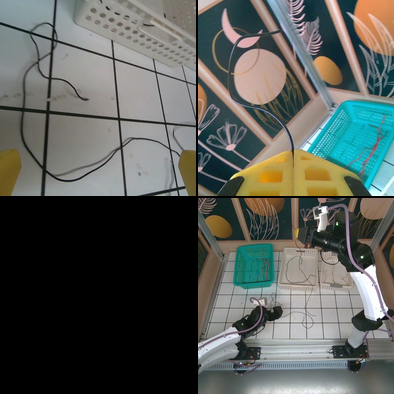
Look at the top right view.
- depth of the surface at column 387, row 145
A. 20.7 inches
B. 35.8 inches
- A.
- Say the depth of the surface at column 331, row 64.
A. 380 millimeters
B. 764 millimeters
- B.
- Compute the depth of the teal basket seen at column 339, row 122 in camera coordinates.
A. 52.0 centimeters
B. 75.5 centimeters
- B.
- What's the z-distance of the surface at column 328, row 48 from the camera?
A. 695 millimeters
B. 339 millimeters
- A.
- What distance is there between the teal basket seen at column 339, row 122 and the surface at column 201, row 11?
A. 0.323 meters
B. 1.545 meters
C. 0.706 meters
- C.
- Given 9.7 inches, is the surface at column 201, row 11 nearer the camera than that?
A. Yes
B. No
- B.
